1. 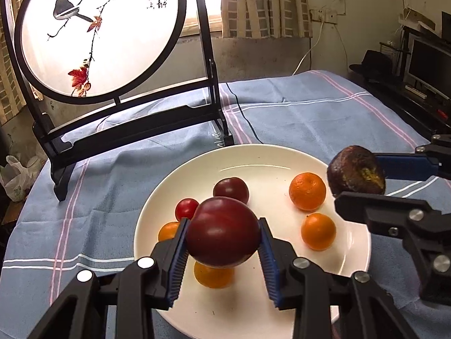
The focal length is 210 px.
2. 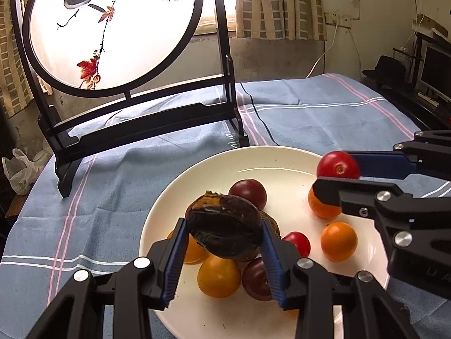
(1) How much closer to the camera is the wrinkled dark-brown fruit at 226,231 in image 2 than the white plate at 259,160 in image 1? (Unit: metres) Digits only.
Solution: 0.193
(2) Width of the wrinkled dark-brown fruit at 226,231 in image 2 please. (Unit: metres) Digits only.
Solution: 0.040
